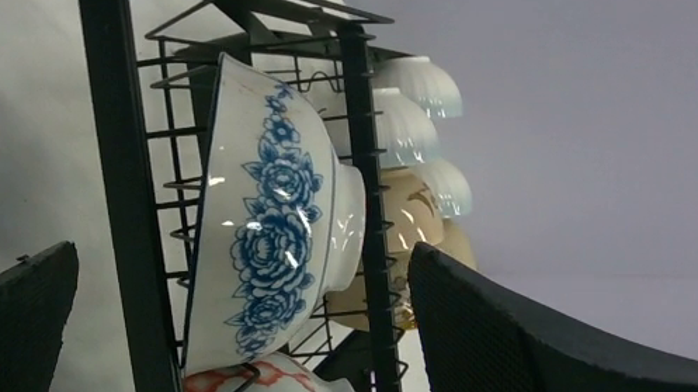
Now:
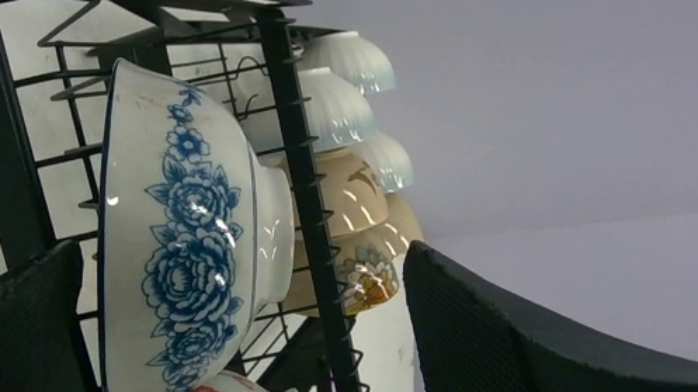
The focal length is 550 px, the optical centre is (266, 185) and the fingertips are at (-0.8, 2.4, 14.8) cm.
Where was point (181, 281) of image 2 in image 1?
[265, 250]
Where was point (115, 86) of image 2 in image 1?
[222, 74]
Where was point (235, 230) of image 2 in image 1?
[316, 212]
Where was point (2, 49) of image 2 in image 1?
[130, 33]
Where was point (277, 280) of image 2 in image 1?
[344, 269]
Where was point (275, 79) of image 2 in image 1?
[350, 91]
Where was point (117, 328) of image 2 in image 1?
[204, 285]
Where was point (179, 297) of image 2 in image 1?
[261, 264]
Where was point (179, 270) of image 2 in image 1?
[264, 240]
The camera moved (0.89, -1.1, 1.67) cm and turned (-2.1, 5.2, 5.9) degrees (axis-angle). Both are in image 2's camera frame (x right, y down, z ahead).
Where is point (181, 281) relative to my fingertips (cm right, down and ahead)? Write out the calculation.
In image 1: (265, 250)
Lens distortion: small
Corrected for the turn = (265, 250) rotated by (2.1, -5.2, -5.9) degrees = (221, 232)
Shift in y = 232 - 281 = -49 px
Pixels from centre = 232 - 185 = 47 px
Depth = (focal length · move down - pixels from centre · move ahead) / shift = (550 · (-1.1) - 47 · 1.67) / (-49) = (-605 - 78.49) / (-49) = -683.49 / (-49) = 13.9 cm
Right of the camera = (x - centre x) · depth / focal length = (181 - 266) · 13.9 / 550 = -2.1 cm
Down from the camera = (y - centre y) · depth / focal length = (281 - 185) · 13.9 / 550 = 2.4 cm
Offset = (right, down, depth) - fingertips = (-2.1, 2.4, 13.9) - (-0.8, 2.4, 14.8) = (-1.3, 0.0, -0.9) cm
Is that point where the fingertips would close? yes
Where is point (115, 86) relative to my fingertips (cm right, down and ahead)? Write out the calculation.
In image 1: (222, 74)
Lens distortion: small
Corrected for the turn = (222, 74) rotated by (2.1, -5.2, -5.9) degrees = (158, 59)
Shift in x = 158 - 115 = 43 px
Pixels from centre = 158 - 266 = -108 px
Depth = (focal length · move right - pixels from centre · move ahead) / shift = (550 · 0.89 - (-108) · 1.67) / 43 = (489.5 - (-180.36)) / 43 = 669.86 / 43 = 15.6 cm
Right of the camera = (x - centre x) · depth / focal length = (115 - 266) · 15.6 / 550 = -4.3 cm
Down from the camera = (y - centre y) · depth / focal length = (86 - 185) · 15.6 / 550 = -2.8 cm
Offset = (right, down, depth) - fingertips = (-4.3, -2.8, 15.6) - (-0.8, 2.4, 14.8) = (-3.5, -5.2, 0.8) cm
Is that point where the fingertips would close? no
